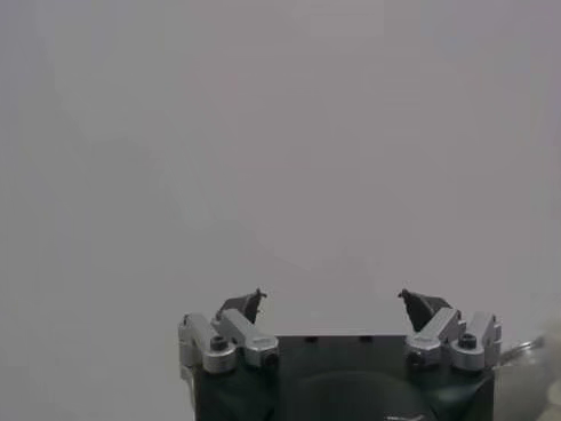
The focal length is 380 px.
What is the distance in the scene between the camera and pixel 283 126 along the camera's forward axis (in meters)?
0.49

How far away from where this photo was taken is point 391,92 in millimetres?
517

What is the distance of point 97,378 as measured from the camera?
46.7cm

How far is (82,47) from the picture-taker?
465 mm

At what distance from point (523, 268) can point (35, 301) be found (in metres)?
0.66

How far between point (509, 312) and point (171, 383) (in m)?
0.49

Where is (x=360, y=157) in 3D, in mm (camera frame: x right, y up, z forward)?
(110, 73, 509)

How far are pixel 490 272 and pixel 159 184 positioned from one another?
482 mm

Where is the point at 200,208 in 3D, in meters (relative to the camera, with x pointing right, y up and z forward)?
(-0.098, 0.002, 0.479)

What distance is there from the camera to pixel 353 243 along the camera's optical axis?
1.649ft

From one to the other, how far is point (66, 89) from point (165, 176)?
15.0 centimetres

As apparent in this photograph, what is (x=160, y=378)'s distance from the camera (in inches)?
18.71

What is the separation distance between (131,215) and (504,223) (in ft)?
1.71

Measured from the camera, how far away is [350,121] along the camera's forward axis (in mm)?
507

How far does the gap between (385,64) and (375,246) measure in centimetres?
25.5

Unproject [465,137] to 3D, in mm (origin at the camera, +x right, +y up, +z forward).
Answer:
(275, 108, 535)

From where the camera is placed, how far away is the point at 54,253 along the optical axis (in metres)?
0.46

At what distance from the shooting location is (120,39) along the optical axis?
47.0cm
